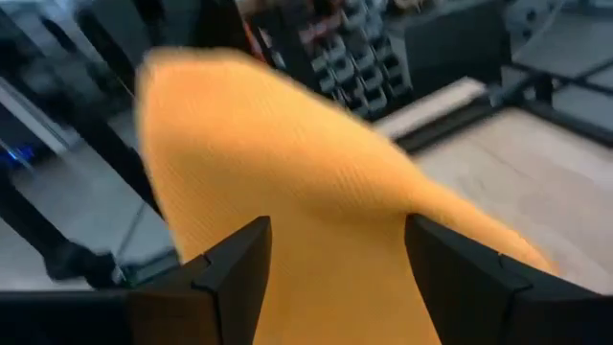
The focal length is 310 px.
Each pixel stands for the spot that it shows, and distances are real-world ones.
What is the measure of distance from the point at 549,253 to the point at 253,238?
0.464 meters

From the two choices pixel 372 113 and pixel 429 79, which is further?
pixel 372 113

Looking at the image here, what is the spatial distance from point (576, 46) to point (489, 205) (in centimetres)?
245.2

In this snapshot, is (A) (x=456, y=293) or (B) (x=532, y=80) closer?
(A) (x=456, y=293)

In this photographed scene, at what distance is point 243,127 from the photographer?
11.5 cm

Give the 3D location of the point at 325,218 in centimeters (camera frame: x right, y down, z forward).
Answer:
(0.7, 1.7, 11.8)

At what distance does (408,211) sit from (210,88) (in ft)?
0.288

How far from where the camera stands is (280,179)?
11.5 cm

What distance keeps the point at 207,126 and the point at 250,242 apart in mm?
55

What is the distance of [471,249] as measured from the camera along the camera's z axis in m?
0.077

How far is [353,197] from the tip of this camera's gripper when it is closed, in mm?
12

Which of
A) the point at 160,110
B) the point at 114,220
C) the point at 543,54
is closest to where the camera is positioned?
the point at 160,110

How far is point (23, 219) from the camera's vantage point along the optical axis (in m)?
0.514

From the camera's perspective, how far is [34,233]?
542mm

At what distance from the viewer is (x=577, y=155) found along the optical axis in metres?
0.492

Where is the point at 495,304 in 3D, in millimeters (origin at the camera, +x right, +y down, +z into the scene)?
(38, 26, 62)

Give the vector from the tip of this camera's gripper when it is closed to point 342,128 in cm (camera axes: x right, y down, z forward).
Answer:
(0.2, -3.5, 0.6)

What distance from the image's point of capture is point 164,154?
120 millimetres

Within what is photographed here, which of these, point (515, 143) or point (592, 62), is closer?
point (515, 143)

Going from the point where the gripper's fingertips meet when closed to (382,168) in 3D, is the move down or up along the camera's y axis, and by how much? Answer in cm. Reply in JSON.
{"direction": "up", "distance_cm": 2.1}

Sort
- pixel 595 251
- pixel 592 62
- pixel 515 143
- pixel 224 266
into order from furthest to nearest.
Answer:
pixel 592 62 → pixel 515 143 → pixel 595 251 → pixel 224 266

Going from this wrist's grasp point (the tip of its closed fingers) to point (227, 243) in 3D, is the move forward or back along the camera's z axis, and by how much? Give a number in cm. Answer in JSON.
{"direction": "back", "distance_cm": 2.9}

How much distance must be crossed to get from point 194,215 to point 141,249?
105.46 inches

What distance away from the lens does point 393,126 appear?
782mm

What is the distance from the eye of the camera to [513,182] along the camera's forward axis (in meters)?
0.507

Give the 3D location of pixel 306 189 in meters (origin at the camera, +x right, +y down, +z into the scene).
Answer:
(-0.001, 0.006, 0.114)

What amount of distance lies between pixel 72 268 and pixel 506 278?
31.46 inches
